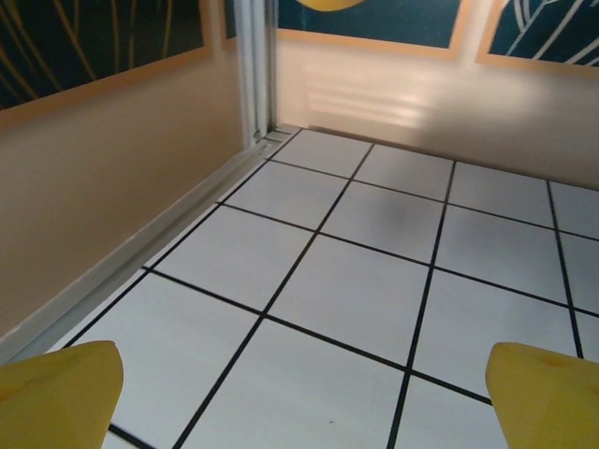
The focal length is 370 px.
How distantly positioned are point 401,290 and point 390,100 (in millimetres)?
287

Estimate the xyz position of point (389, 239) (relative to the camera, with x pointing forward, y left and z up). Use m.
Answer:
(0.322, -0.080, -0.011)

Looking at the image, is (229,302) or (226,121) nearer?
(229,302)

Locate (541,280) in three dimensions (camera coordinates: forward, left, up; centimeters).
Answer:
(28.8, -19.1, -4.2)

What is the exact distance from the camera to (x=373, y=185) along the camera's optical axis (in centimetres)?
39.2

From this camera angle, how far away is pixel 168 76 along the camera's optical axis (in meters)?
0.371

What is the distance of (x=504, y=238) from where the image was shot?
1.078 ft

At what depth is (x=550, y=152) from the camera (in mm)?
425

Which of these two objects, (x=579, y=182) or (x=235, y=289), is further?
(x=579, y=182)

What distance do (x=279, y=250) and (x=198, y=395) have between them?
0.433 feet

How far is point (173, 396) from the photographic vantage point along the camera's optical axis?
0.680ft

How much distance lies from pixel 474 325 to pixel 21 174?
0.334m

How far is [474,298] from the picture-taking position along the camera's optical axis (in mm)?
271

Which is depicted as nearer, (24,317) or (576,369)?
(576,369)

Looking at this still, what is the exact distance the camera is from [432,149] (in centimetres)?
47.8

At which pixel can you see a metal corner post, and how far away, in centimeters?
(255, 70), 49.2 centimeters

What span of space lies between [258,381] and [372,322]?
3.36 inches

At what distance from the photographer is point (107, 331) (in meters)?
0.240
